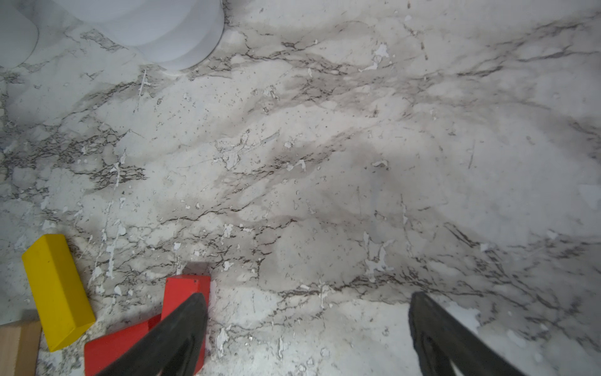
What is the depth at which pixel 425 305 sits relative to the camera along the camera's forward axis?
0.09 metres

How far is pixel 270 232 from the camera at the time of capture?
0.549 feet

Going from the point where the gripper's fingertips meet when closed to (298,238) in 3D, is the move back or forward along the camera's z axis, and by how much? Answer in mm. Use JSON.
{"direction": "forward", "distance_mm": 67}

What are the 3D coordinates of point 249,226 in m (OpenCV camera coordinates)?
(-0.043, 0.030, 0.172)

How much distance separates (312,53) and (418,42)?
0.09m

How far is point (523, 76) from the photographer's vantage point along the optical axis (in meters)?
0.15

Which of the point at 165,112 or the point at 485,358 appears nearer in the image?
the point at 485,358

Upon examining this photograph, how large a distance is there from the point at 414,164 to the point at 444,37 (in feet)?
0.34

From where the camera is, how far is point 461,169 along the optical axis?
14.9 centimetres

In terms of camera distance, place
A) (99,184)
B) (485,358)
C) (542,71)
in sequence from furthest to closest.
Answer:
1. (99,184)
2. (542,71)
3. (485,358)

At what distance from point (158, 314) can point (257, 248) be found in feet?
0.32

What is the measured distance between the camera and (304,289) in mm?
154

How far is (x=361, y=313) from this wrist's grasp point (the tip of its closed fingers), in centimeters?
7.0

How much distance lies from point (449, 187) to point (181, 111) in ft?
0.80

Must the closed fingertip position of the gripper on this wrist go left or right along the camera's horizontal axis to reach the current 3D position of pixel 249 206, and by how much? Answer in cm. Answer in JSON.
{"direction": "left", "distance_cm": 4.4}

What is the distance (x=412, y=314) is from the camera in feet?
0.32

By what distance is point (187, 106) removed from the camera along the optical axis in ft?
0.68

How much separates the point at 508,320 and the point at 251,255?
0.564 feet

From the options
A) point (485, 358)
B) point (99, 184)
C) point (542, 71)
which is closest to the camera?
point (485, 358)

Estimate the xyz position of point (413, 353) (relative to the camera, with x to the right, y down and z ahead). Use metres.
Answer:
(0.071, 0.099, 0.134)

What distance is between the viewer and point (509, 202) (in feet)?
0.46

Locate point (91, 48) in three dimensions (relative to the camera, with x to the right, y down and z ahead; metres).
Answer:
(-0.256, -0.157, 0.255)

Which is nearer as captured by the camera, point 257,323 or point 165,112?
point 257,323

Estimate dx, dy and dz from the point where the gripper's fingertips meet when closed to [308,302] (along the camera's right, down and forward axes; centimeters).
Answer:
(0.4, 2.7, 5.7)

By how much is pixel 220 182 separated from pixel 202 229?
0.132ft

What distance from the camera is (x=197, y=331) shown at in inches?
3.59

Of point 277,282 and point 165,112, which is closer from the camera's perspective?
point 277,282
